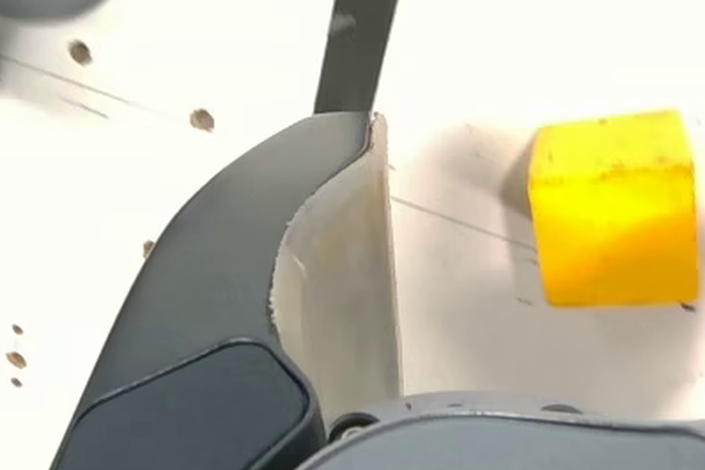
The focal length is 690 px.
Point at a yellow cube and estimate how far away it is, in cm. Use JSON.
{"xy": [613, 206], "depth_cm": 17.4}
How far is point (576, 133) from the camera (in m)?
0.200
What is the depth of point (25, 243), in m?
0.298
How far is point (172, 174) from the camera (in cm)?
25.9
